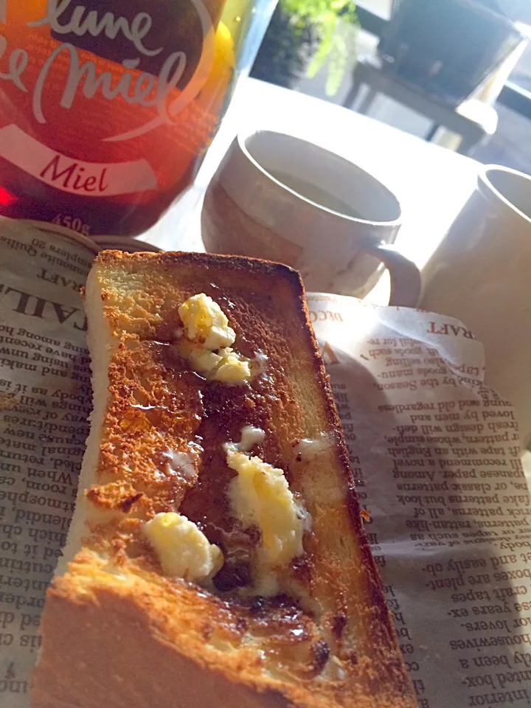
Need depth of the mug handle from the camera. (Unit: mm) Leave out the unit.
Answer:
453
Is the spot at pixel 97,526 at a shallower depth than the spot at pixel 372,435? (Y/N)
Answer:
Y
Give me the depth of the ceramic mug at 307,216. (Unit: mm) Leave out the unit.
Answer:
437
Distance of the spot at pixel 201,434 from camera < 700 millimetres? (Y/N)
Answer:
Y
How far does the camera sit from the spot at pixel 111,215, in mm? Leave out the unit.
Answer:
438
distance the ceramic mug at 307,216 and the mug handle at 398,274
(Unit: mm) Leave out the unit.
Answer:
51
